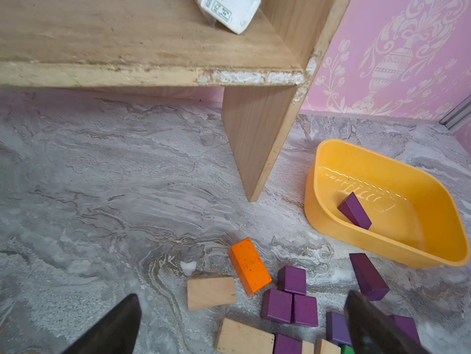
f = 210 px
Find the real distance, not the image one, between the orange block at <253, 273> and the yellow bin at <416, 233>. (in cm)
32.4 centimeters

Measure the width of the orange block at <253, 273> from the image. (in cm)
3.5 centimeters

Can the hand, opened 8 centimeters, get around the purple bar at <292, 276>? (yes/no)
yes

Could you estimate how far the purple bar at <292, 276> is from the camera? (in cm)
27.1 centimeters

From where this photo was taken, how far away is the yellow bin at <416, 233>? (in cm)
37.8 centimeters

